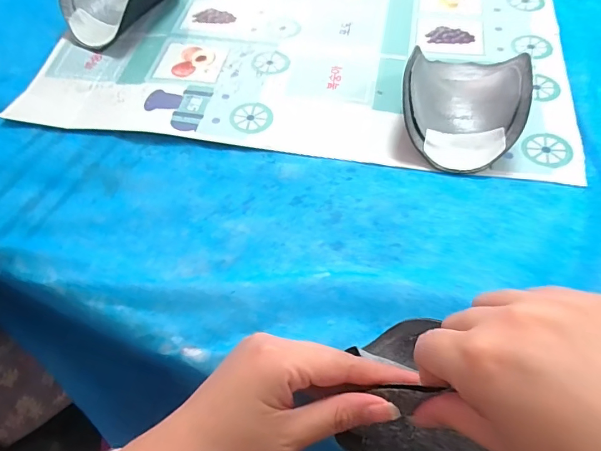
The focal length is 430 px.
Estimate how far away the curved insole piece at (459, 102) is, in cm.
37.6
